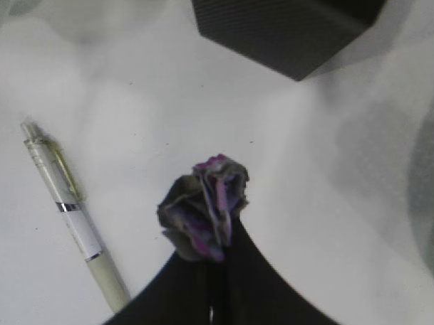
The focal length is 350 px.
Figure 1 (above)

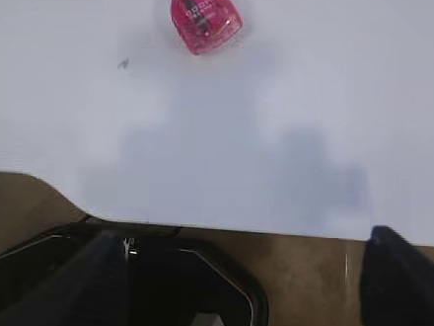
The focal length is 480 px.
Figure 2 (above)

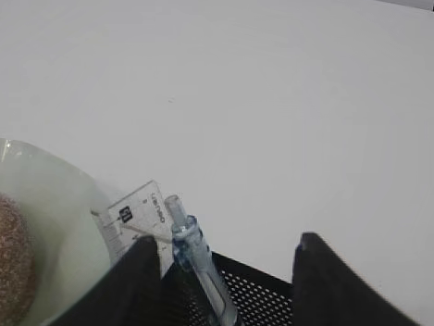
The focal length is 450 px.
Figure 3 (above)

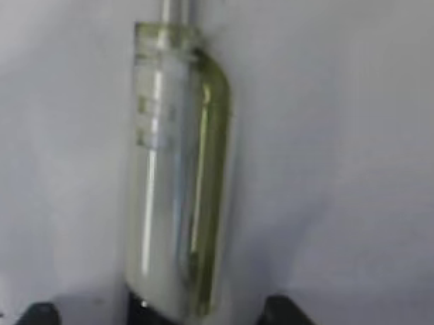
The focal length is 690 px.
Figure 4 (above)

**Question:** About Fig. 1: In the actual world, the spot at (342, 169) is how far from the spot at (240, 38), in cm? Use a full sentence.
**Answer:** The direct distance between the spot at (342, 169) and the spot at (240, 38) works out to 10.5 centimetres.

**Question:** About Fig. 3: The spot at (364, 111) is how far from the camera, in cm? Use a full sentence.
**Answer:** Looking through the camera, the spot at (364, 111) is about 46.2 centimetres away.

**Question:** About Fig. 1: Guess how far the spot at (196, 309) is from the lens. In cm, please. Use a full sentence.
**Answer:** The camera sees the spot at (196, 309) at a depth of 6.9 centimetres.

